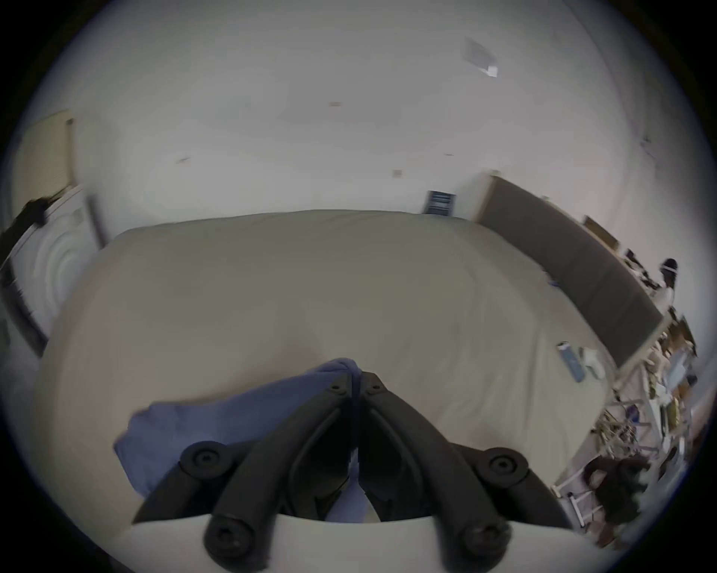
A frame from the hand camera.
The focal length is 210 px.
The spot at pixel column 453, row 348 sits 16.3 inches from the camera.
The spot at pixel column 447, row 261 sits 26.7 inches from the camera.
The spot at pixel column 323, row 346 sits 14.8 inches from the camera.
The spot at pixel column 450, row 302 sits 20.6 inches from the camera.
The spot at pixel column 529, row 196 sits 29.7 inches from the camera.
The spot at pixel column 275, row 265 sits 21.2 inches from the camera.
